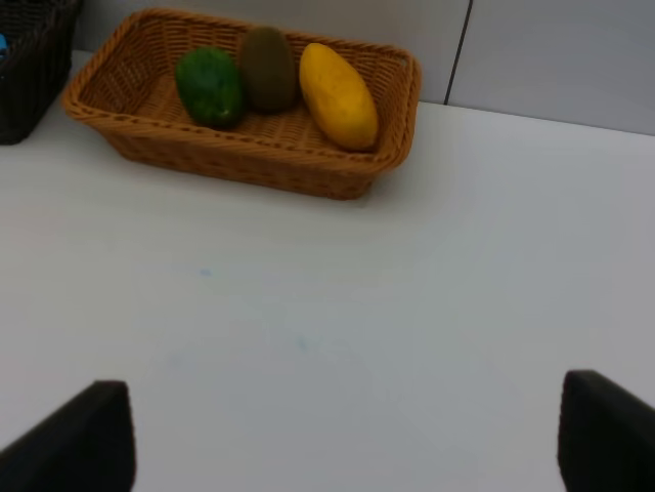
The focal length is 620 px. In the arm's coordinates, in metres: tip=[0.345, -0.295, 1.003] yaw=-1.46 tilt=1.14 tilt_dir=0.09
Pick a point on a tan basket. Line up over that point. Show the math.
Tan basket: pixel (247, 165)
Going straight down, the gripper lands: below the image
Error right in the image ≈ -0.047 m
Error up in the image ≈ 0.359 m
Image right, in the arm's axes = (cos(yaw), sin(yaw)) = (cos(-1.46), sin(-1.46)) = (0.111, -0.994)
Image up, in the arm's axes = (-sin(yaw), cos(yaw)) = (0.994, 0.111)
Move = error right × image right + error up × image up = -0.047 × (0.111, -0.994) + 0.359 × (0.994, 0.111) = (0.352, 0.087) m
Target = tip + move = (0.345, -0.295) + (0.352, 0.087) = (0.697, -0.208) m
Length of the move = √(0.352² + 0.087²) = 0.363 m
Lined up before the move (within 0.02 m)? 0.363 ≥ 0.02, so no
